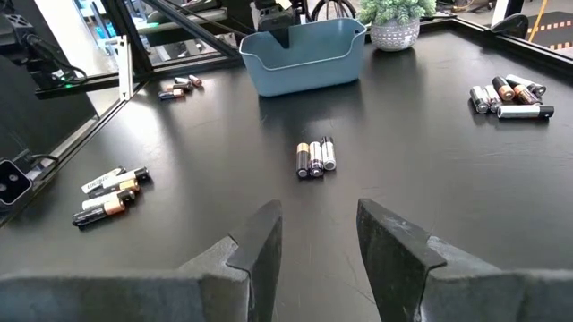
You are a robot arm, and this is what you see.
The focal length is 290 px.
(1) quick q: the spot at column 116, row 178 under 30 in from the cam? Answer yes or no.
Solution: yes
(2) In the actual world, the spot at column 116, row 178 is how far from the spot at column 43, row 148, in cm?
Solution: roughly 140.6 cm
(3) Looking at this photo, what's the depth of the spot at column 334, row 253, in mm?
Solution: roughly 226 mm
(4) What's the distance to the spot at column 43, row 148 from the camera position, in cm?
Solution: roughly 136.3 cm
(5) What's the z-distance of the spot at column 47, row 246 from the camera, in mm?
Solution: roughly 285 mm
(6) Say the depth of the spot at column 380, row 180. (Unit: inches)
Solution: roughly 11.2 in
